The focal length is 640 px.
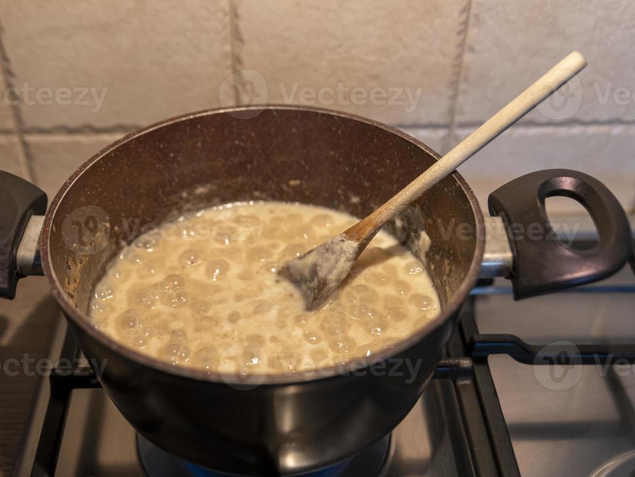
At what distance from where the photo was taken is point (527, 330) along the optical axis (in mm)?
868

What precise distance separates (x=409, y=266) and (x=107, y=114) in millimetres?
466

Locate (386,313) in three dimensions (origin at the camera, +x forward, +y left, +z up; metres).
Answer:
(0.79, -0.08, -0.09)

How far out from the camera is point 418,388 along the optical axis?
0.60 m

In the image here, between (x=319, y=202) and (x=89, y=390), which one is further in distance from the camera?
(x=319, y=202)

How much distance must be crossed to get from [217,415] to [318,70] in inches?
20.2

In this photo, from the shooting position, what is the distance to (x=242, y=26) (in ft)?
2.70

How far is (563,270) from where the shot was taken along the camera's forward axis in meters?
0.60

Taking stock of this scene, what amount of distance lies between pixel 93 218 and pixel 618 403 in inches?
26.2

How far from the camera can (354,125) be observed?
2.62ft

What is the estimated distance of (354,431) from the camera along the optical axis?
58 centimetres

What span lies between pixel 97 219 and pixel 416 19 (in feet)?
1.56

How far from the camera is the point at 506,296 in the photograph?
0.91m

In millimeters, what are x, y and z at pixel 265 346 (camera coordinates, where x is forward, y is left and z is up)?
(727, 60, -124)

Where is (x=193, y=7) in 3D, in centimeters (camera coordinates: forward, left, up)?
(80, 16, 29)

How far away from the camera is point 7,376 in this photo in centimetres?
79

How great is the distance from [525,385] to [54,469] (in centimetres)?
55

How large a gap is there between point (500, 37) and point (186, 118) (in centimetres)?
42

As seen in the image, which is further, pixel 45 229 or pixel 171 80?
pixel 171 80

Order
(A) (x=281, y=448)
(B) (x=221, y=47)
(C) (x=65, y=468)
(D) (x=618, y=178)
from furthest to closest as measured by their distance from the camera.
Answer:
1. (D) (x=618, y=178)
2. (B) (x=221, y=47)
3. (C) (x=65, y=468)
4. (A) (x=281, y=448)

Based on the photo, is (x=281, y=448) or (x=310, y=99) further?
(x=310, y=99)

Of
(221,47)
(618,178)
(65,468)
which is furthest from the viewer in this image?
(618,178)

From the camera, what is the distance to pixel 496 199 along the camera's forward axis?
2.22 ft
